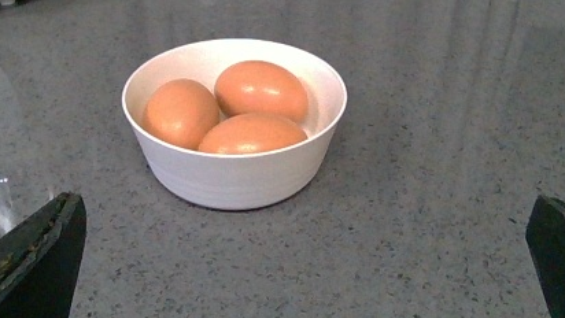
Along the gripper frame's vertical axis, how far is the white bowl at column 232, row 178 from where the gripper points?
0.093 meters down
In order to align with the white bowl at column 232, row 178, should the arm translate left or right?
left
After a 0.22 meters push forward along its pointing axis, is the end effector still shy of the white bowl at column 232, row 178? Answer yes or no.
no
